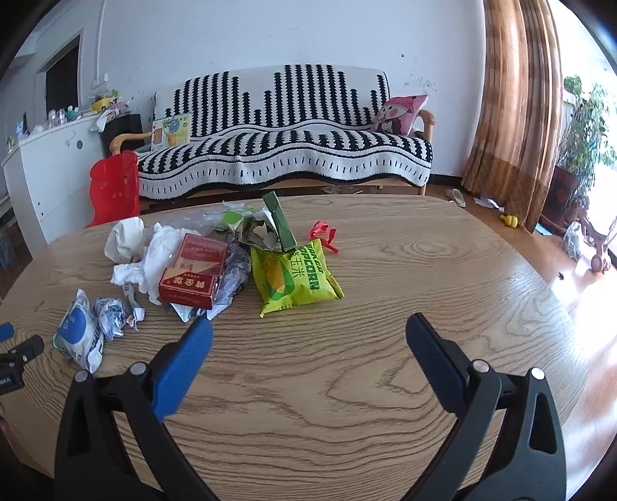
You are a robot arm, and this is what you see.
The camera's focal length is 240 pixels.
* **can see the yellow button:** no
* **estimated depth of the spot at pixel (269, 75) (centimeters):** 118.5
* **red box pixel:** (195, 275)
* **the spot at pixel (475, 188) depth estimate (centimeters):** 170.2
